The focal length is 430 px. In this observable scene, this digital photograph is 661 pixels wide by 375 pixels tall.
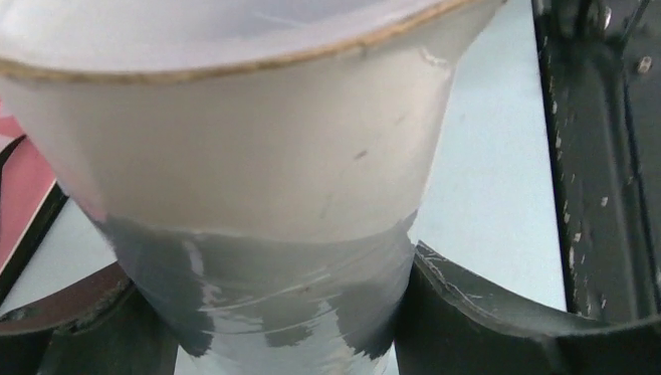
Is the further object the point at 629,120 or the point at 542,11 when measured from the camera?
the point at 542,11

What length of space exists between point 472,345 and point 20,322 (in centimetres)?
7.4

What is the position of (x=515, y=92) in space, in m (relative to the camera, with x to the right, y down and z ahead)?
(0.171, -0.088, 0.412)

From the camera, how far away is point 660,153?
38.2 centimetres

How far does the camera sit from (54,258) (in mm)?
425

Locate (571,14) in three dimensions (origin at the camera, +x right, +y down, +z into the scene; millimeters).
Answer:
(223, -161, 414)

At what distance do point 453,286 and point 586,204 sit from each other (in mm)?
345

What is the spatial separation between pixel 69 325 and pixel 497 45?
17.38 inches

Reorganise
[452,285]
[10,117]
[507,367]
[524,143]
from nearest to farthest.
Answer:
[507,367], [452,285], [524,143], [10,117]

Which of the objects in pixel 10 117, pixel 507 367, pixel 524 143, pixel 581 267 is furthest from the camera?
pixel 10 117

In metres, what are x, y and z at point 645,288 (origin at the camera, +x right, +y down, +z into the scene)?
(0.249, 0.080, 0.362)

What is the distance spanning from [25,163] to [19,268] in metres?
0.112

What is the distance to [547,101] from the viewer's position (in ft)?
1.337

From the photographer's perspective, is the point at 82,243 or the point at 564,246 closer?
the point at 564,246

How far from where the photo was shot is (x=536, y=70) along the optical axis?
414mm

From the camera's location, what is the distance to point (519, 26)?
1.396ft

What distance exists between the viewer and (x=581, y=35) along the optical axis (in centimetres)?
41.0

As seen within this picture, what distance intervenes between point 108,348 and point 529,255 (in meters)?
0.369

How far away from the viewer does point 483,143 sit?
1.326ft

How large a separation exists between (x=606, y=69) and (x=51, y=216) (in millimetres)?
558

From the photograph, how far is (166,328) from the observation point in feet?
0.352

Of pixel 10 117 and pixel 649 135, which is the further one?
pixel 10 117

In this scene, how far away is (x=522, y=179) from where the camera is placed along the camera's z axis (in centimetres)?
39.4
